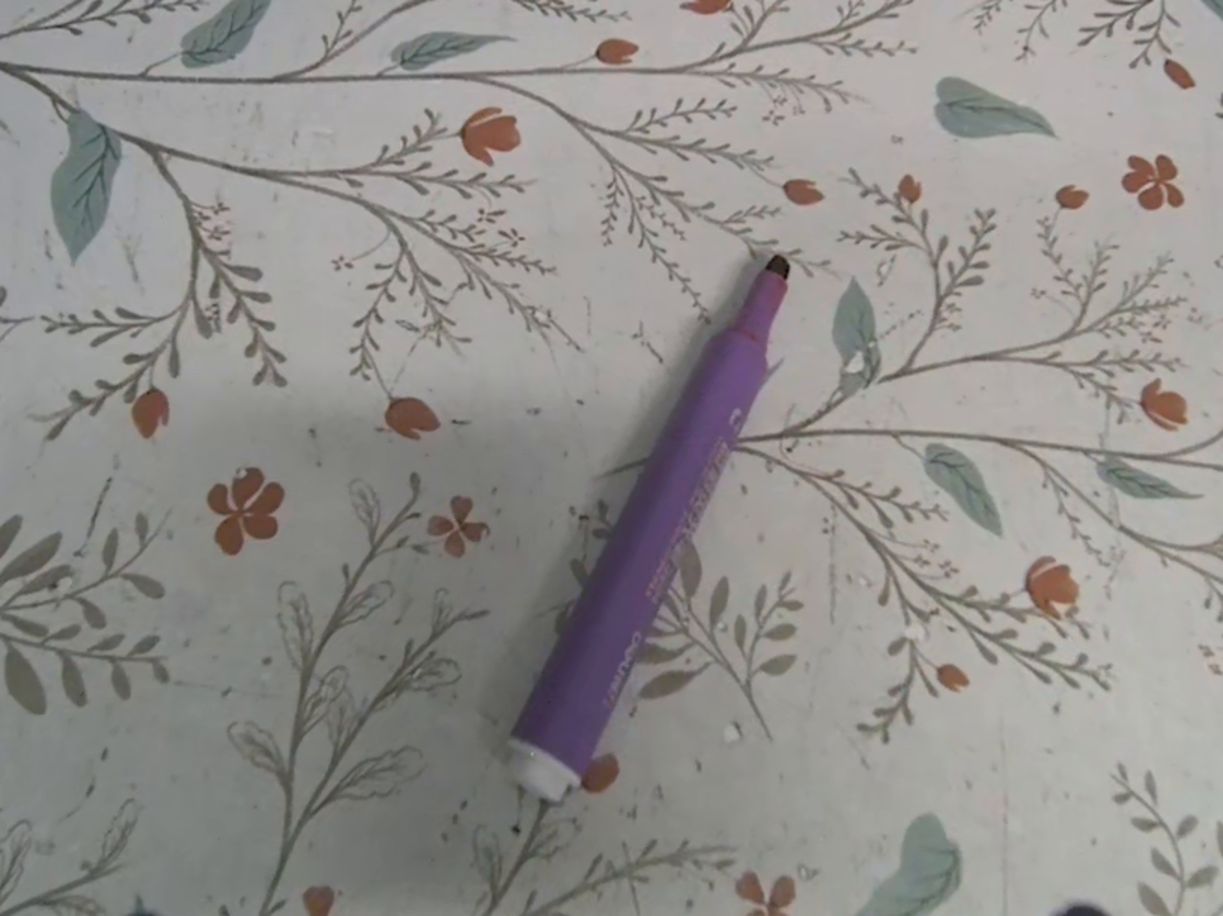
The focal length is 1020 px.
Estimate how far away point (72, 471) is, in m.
0.218
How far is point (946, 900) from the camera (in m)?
0.194
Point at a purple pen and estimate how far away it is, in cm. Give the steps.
Position in the image: (653, 534)
Endpoints: (532, 790), (781, 255)
Span in the image = sqrt((781 - 532)^2 + (790 - 255)^2) = 590 px
Real span ≈ 12.2 cm
Distance from the camera = focal length * real span / span in the image = 1020 * 12.2 / 590 = 21.1 cm
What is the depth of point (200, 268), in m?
0.239
